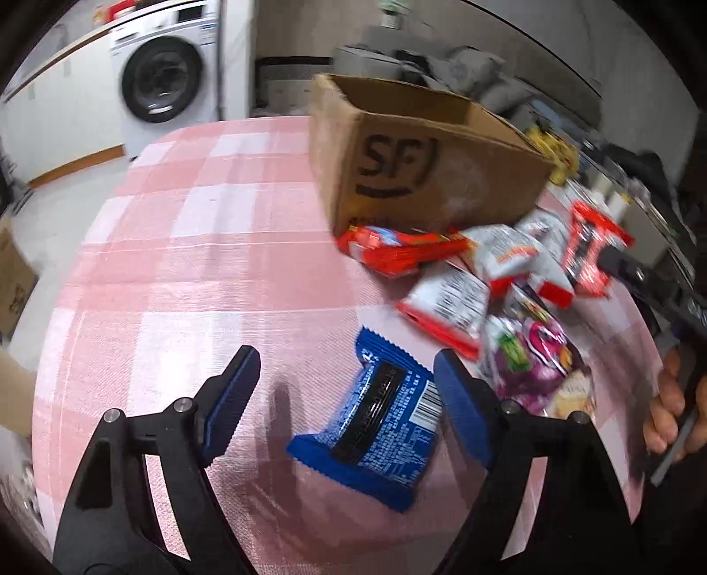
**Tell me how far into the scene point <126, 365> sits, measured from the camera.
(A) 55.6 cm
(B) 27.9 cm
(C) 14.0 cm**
C

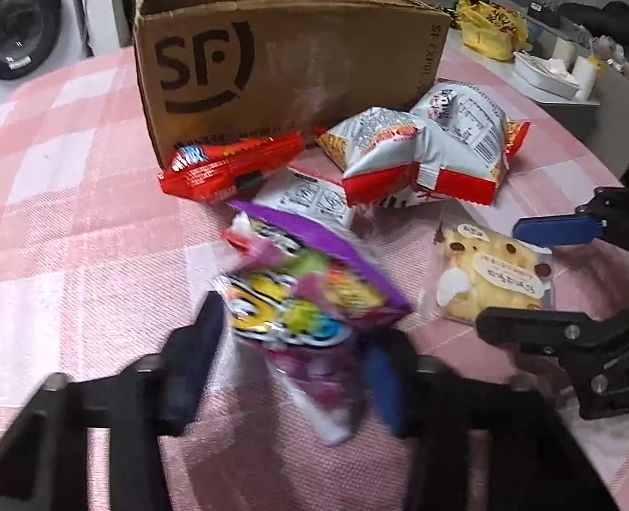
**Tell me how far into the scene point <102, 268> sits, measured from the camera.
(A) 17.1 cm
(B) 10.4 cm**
A

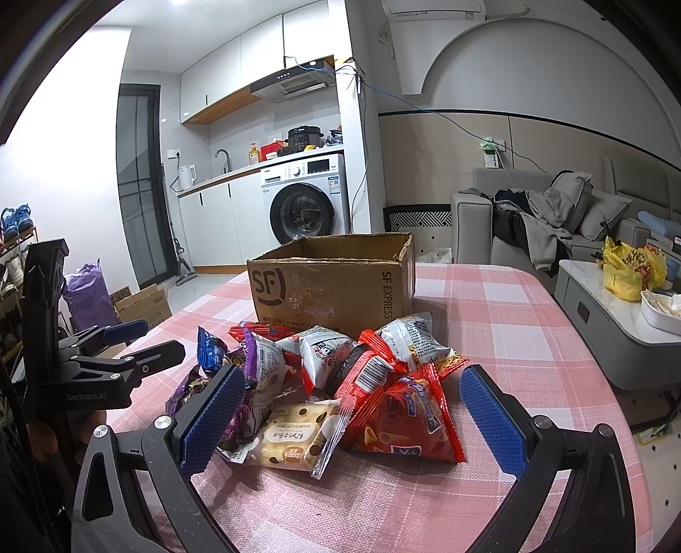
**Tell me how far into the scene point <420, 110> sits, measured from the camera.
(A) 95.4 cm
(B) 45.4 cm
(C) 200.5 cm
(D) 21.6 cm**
C

